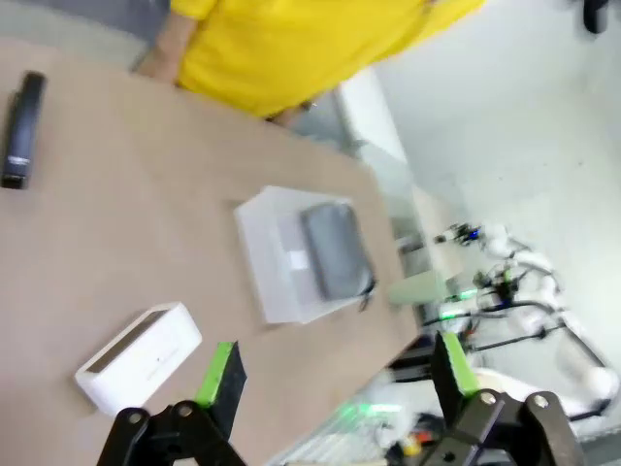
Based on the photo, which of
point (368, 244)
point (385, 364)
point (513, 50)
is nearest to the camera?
point (385, 364)

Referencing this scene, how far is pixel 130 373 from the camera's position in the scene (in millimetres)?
268

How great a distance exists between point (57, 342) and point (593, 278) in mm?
3484

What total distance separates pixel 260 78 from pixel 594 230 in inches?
124.89

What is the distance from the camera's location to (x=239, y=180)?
0.585 meters

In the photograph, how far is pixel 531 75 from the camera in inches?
93.85

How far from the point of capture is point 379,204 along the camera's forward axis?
3.761 feet

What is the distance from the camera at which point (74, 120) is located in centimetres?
33.9

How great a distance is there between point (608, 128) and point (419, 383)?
10.205 ft

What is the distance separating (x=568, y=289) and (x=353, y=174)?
2725mm

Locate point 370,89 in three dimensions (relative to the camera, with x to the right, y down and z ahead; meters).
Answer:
(0.258, -0.792, 1.589)

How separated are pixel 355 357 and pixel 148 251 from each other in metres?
0.507

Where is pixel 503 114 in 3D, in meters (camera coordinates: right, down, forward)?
(1.748, -1.288, 2.817)

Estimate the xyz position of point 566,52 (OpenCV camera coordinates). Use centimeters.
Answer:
(206.9, -164.6, 205.0)

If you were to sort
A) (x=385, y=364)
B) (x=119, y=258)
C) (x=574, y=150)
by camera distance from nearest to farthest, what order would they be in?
(x=119, y=258) → (x=385, y=364) → (x=574, y=150)

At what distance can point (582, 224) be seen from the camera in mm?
2493

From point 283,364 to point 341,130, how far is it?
37.24 inches

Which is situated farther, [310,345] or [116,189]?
[310,345]

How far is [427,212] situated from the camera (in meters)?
1.991

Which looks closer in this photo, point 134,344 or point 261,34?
point 134,344

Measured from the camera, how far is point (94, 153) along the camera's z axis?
1.181 feet

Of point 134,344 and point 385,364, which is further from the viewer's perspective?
point 385,364

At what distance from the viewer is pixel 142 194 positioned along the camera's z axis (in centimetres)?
41.3
